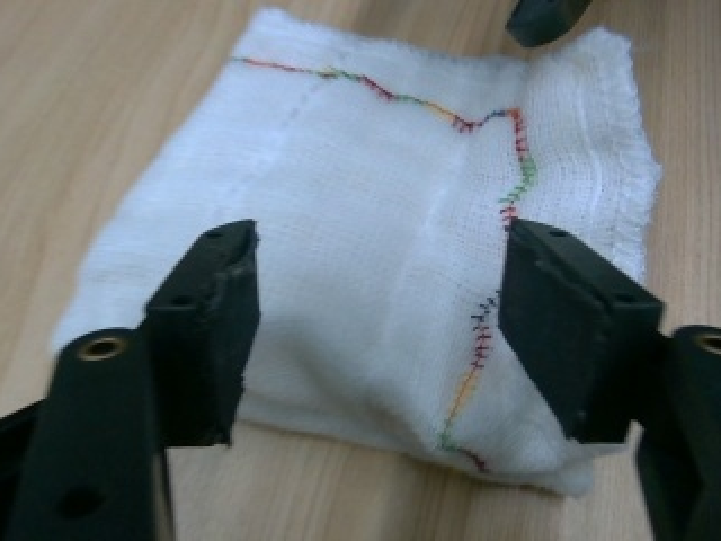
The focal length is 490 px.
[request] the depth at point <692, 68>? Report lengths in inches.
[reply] 7.1 inches
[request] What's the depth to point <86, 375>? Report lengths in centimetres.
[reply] 6.5 centimetres
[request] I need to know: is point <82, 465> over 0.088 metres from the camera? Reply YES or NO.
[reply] NO
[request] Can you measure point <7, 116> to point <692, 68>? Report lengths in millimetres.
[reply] 269 millimetres
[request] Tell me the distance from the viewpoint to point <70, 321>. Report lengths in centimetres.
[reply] 12.4 centimetres
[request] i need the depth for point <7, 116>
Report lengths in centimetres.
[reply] 19.7 centimetres
